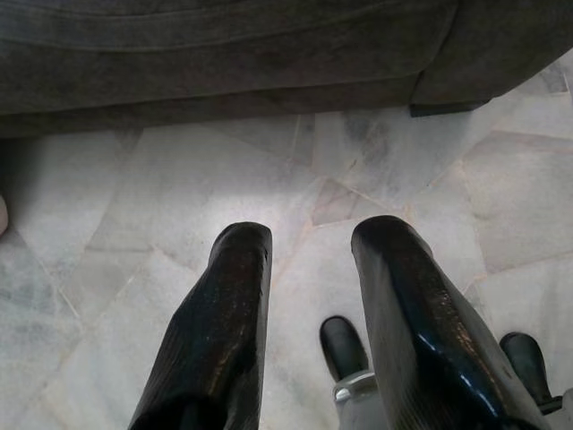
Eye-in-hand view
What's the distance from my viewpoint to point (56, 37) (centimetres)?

The camera is 39.4 centimetres from point (56, 37).

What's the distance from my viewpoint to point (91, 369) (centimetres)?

The camera is 70.2 centimetres from point (91, 369).

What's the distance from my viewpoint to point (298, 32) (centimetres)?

The camera is 38.1 centimetres from point (298, 32).

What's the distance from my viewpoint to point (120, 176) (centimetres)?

The camera is 77.8 centimetres from point (120, 176).

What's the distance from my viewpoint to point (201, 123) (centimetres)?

The camera is 77.1 centimetres from point (201, 123).

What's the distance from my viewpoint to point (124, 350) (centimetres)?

The camera is 70.0 centimetres from point (124, 350).

